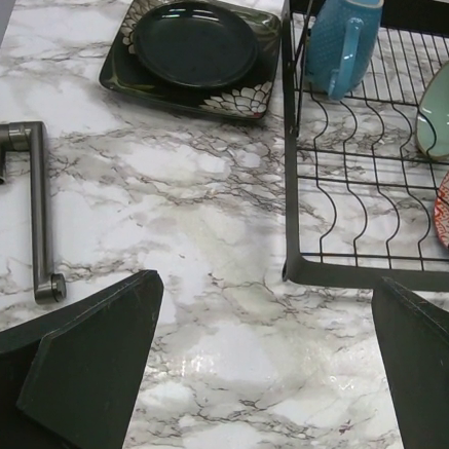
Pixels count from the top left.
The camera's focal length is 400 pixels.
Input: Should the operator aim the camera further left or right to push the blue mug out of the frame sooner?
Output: left
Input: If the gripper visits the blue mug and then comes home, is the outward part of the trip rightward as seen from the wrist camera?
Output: yes
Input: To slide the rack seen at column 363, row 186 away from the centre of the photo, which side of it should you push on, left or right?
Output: left
